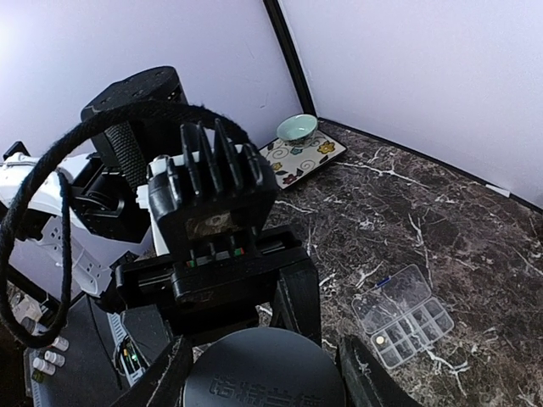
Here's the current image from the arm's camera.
> How far does the camera sit from the spot at x=15, y=172?
Maybe 24.9cm.
> Not the pixel distance, the real one: how far is the spot at x=439, y=198 from the spot at x=15, y=172?
My estimate is 71.6cm.
> The spot at x=439, y=198: less than 100cm from camera?
Yes
> How far is the spot at x=493, y=331 from where the picture was taken?
I'd say 32.9cm.
> what's the real distance the spot at x=319, y=188 to the spot at x=493, y=331
Straight line: 48.6cm.
> From the camera, how far is the spot at x=187, y=221?
About 8.2cm from the camera.
> Is the separation between the spot at x=148, y=146 and the camera under 10cm?
No
> closer to camera: the spot at x=501, y=279 or the spot at x=319, y=188?
I'd say the spot at x=501, y=279.
